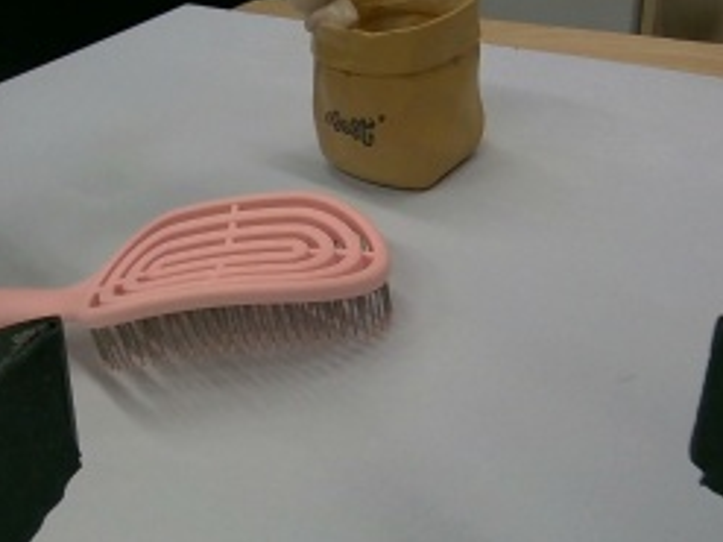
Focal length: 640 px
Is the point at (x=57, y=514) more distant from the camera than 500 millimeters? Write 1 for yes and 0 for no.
0

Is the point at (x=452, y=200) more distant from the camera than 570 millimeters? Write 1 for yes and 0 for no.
0

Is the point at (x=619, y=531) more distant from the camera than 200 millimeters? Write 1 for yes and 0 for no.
0

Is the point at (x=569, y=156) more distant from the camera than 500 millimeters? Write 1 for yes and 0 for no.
0

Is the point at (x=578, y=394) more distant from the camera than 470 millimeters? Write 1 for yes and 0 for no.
0

